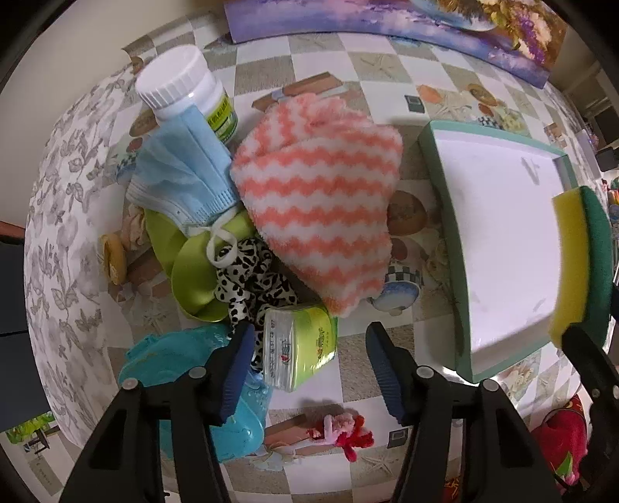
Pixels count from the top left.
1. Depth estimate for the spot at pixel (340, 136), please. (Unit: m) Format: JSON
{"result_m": 0.127}
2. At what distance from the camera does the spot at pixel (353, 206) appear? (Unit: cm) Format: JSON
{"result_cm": 13.1}
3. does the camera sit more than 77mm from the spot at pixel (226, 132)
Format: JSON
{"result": true}
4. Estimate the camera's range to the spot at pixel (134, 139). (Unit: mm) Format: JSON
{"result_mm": 194}
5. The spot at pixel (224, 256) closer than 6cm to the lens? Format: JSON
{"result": false}
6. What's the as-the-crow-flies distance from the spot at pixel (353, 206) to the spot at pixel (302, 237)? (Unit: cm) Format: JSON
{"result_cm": 3.4}
